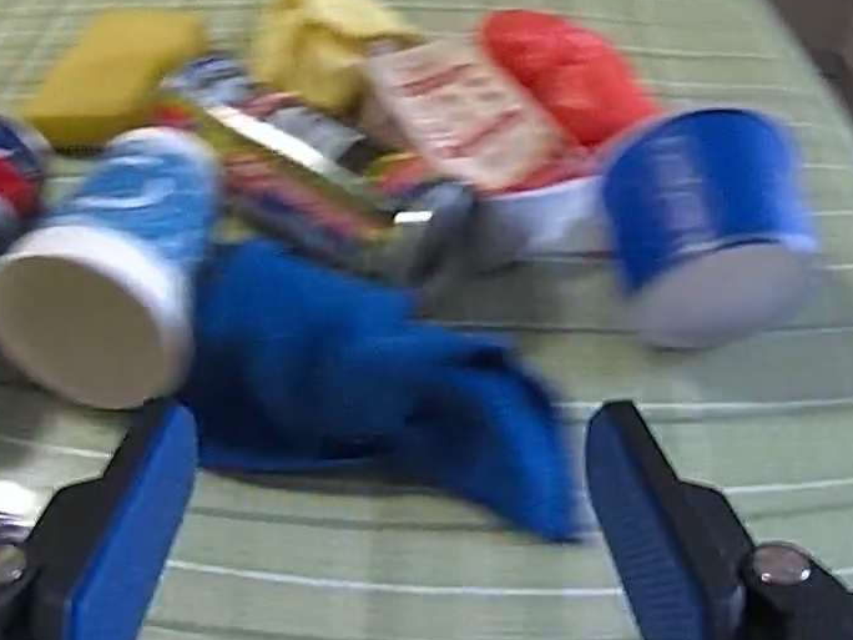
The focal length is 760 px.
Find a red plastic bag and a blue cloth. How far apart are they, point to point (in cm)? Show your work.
Red plastic bag: pixel (573, 69), depth ≈ 30.7 cm
Blue cloth: pixel (316, 373), depth ≈ 21.6 cm
Difference in the image plane ≈ 14.5 cm
Depth difference = 30.7 - 21.6 = 9.1 cm
Straight-line distance = √(difference in the image plane² + depth difference²) = √(14.5² + 9.1²) = 17.1 cm
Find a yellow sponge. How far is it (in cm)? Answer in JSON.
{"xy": [107, 75], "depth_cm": 35.0}
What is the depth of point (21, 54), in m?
0.41
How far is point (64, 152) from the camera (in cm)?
34.6
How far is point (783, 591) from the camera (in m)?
0.07
